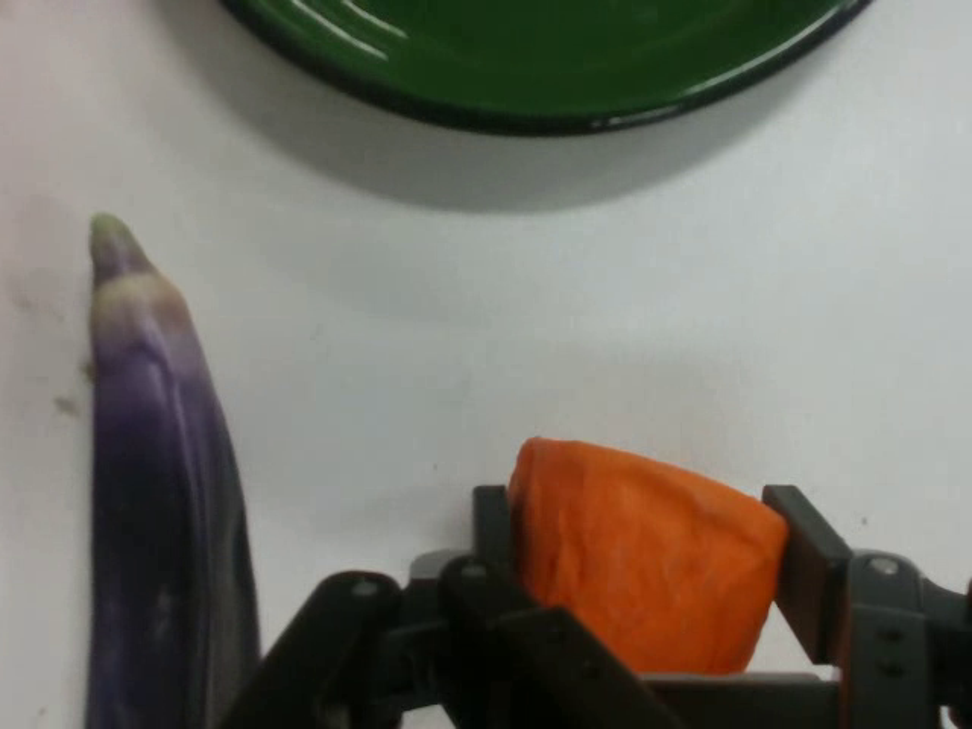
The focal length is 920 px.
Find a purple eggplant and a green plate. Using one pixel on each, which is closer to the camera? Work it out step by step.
Purple eggplant: pixel (158, 486), depth ≈ 21.9 cm
Green plate: pixel (547, 63), depth ≈ 26.0 cm
Compare the depths: 21.9 < 26.0
Closer: purple eggplant
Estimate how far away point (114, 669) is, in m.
0.215
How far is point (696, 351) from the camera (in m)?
0.254
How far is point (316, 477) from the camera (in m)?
0.251
